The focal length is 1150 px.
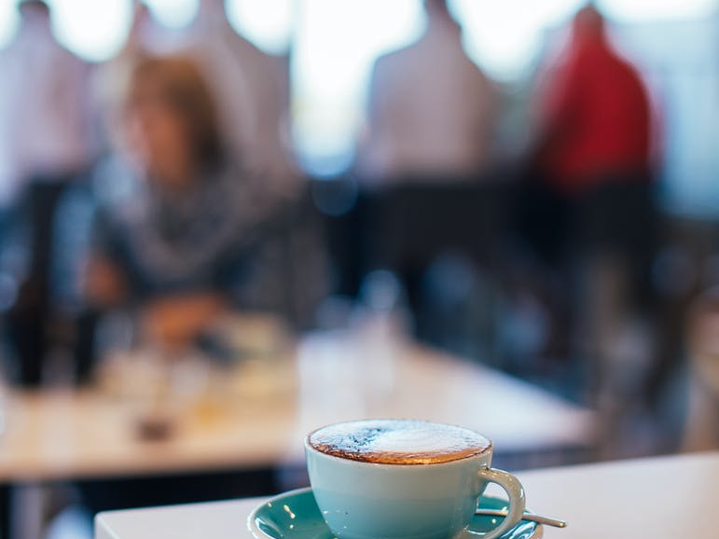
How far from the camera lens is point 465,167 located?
15.4ft

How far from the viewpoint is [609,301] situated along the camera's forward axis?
495 centimetres

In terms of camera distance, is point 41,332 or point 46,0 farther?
point 46,0

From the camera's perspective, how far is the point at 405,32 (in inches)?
212

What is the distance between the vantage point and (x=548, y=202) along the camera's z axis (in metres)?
4.93

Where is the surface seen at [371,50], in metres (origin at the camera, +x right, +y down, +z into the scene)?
(0.06, -1.02, 5.38)

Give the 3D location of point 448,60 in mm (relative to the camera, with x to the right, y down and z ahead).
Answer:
(349, -825, 4512)

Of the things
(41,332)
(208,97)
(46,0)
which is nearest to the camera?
(41,332)

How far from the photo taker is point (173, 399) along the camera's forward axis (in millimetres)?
2115

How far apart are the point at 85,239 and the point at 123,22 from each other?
93.2 inches

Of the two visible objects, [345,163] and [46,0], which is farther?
[345,163]

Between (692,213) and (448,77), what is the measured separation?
2.19 meters

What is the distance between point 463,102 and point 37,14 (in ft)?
5.51

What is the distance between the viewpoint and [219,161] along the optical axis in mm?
2742

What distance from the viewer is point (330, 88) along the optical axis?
212 inches

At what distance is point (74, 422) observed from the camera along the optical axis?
6.67 feet

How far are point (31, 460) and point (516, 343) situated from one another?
3.92 metres

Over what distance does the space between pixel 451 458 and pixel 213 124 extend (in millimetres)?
2139

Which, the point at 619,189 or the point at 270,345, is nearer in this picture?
the point at 270,345

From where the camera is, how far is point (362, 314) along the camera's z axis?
8.54 ft

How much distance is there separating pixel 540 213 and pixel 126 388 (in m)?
3.10

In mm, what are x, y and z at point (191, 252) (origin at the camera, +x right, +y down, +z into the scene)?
(-396, -41, 2726)

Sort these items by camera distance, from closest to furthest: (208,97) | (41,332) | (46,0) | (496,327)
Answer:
(41,332), (208,97), (46,0), (496,327)
